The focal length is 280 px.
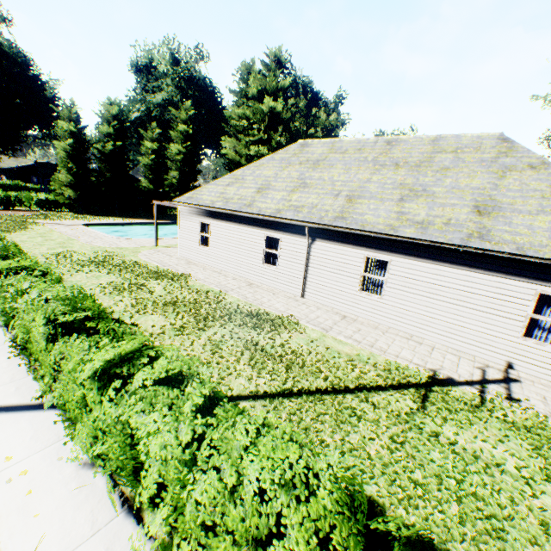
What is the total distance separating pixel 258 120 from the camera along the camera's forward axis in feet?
134

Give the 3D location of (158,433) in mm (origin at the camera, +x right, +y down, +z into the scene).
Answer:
(-1267, 1716, 2992)

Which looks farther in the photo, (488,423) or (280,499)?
(488,423)

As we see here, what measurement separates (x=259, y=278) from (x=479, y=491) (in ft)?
36.1

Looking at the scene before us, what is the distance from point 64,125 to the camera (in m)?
30.1

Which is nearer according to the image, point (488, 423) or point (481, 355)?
point (488, 423)

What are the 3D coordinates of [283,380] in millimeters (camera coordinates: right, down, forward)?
(201, 2564, 6754)

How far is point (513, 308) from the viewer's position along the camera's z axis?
8180mm

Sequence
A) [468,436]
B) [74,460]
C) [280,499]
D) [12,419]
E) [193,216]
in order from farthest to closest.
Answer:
[193,216], [468,436], [12,419], [74,460], [280,499]

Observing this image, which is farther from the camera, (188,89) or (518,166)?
(188,89)

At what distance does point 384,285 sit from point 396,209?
2906 mm

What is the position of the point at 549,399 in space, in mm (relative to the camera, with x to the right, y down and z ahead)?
(7076, 3210, 7109)

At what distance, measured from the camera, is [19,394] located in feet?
17.4

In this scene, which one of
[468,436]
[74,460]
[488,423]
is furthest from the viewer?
[488,423]

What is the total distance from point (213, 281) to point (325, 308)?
5.71m

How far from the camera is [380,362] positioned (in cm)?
802

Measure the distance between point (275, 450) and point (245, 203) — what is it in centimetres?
1263

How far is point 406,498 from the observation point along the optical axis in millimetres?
4250

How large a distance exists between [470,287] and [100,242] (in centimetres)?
2157

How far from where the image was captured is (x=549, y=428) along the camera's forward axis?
611cm

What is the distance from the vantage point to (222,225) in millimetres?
15148

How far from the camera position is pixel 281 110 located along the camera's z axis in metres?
40.2

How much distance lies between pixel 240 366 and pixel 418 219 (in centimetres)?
780
